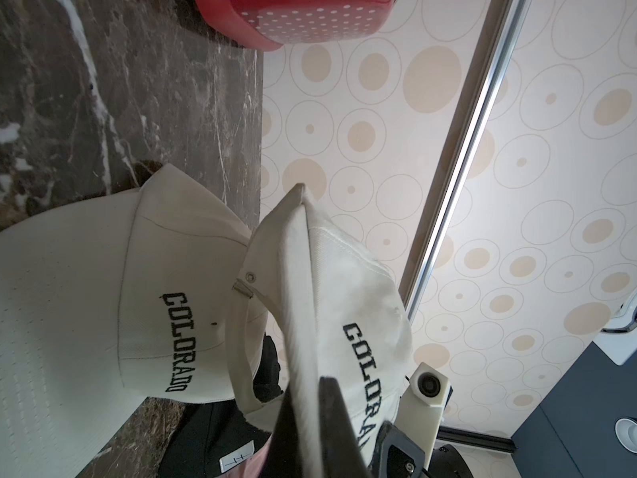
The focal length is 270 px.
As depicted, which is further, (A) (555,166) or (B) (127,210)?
(A) (555,166)

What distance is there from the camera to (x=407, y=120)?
55.3 centimetres

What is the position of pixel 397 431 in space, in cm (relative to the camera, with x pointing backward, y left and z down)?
(-21.0, -6.1, 14.1)

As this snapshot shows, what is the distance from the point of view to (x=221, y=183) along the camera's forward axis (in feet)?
1.212

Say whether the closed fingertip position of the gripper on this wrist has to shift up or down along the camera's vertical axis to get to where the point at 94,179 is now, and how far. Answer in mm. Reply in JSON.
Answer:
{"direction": "up", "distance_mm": 86}

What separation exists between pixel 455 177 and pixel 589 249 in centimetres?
39.4

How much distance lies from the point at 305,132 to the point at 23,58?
0.491 meters

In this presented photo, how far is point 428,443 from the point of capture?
254 mm

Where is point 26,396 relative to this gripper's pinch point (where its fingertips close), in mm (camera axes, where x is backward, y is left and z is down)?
(-43, 153, 29)

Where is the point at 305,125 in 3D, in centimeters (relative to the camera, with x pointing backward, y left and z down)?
(-57.3, 2.9, -22.9)

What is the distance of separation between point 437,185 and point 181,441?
0.624m

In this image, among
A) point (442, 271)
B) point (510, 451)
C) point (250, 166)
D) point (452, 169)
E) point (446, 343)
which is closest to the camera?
point (250, 166)

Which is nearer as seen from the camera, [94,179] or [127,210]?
[94,179]

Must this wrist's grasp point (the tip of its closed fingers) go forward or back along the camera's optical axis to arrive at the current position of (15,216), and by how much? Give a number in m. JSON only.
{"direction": "forward", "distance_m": 0.030}

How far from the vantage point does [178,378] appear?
0.183 m

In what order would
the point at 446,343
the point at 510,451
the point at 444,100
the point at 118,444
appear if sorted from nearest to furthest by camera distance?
1. the point at 118,444
2. the point at 444,100
3. the point at 446,343
4. the point at 510,451

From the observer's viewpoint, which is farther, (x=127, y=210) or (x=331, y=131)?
(x=331, y=131)

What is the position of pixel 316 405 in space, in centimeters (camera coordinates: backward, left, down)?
(-7.6, 0.1, 4.4)

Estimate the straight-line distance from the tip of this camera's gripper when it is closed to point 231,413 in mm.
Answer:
342

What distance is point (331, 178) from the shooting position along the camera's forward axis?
0.622 m

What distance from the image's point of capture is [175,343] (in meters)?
0.179

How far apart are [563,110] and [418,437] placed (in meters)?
0.622

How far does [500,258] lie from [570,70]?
1.234ft

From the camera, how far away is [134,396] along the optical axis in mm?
205

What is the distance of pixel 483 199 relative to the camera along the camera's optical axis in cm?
61.4

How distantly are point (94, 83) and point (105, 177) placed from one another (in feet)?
0.174

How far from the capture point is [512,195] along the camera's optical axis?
607 millimetres
